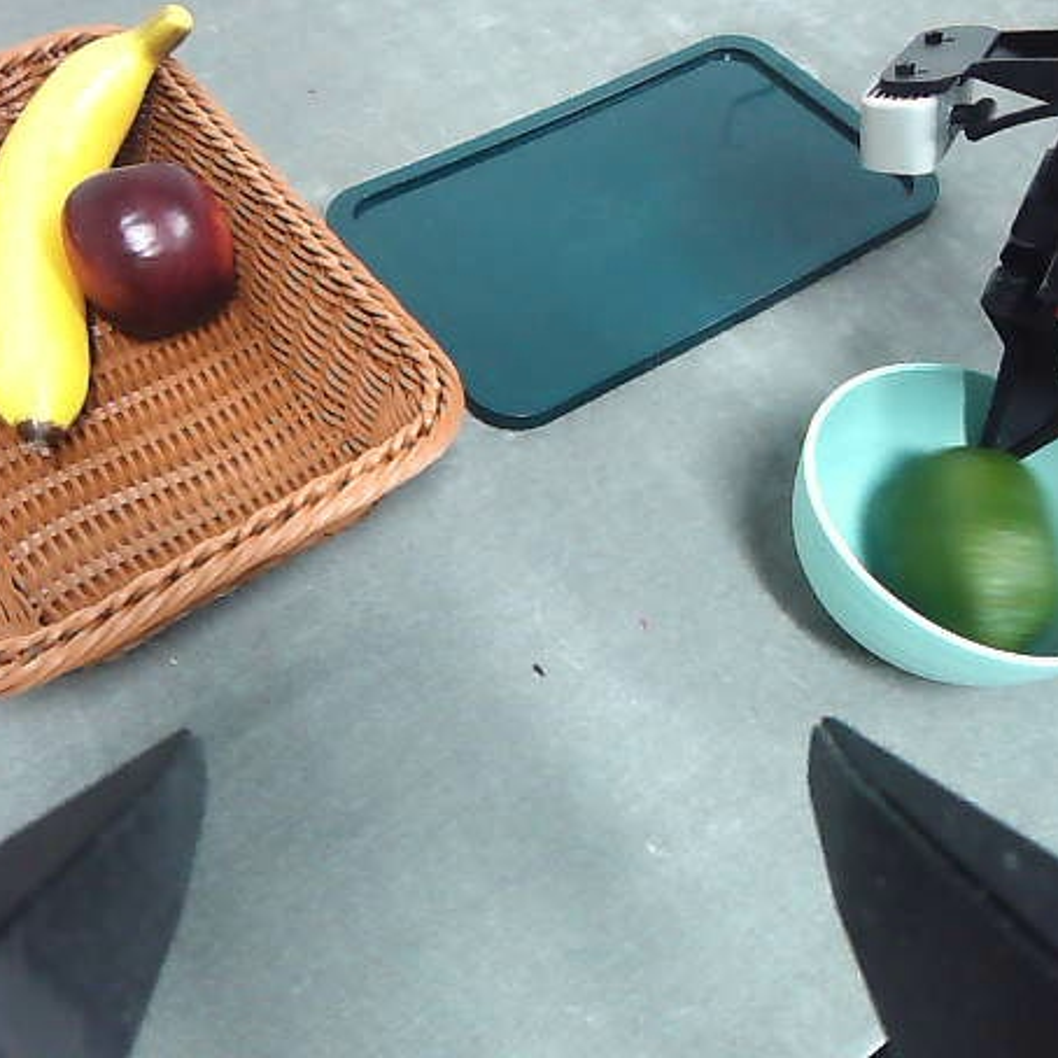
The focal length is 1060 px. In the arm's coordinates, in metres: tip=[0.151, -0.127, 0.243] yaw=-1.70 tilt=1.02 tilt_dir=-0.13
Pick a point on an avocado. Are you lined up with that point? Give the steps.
Avocado: pixel (977, 546)
Where the gripper would land, going straight down: below the picture
Offset right in the picture ≈ 0.152 m
Offset up in the picture ≈ 0.150 m
Picture right, in the arm's axes = (cos(yaw), sin(yaw)) = (cos(-1.70), sin(-1.70)) = (-0.129, -0.992)
Picture up, in the arm's axes = (-sin(yaw), cos(yaw)) = (0.992, -0.129)
Move = offset right · picture right + offset up · picture up = 0.152 · (-0.129, -0.992) + 0.150 · (0.992, -0.129) = (0.129, -0.170) m
Goal = tip + move = (0.151, -0.127) + (0.129, -0.170) = (0.280, -0.297) m
Distance to move = √(0.129² + (-0.170)²) = 0.213 m
Lined up (within 0.02 m)? 0.213 ≥ 0.02, so no
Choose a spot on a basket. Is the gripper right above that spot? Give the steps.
Basket: pixel (147, 502)
Where the gripper would land, going straight down: below the picture
Offset right in the picture ≈ -0.139 m
Offset up in the picture ≈ 0.194 m
Picture right, in the arm's axes = (cos(yaw), sin(yaw)) = (cos(-1.70), sin(-1.70)) = (-0.129, -0.992)
Picture up, in the arm's axes = (-sin(yaw), cos(yaw)) = (0.992, -0.129)
Move = offset right · picture right + offset up · picture up = -0.139 · (-0.129, -0.992) + 0.194 · (0.992, -0.129) = (0.210, 0.113) m
Goal = tip + move = (0.151, -0.127) + (0.210, 0.113) = (0.361, -0.014) m
Distance to move = √(0.210² + 0.113²) = 0.238 m
Lined up (within 0.02 m)? 0.238 ≥ 0.02, so no
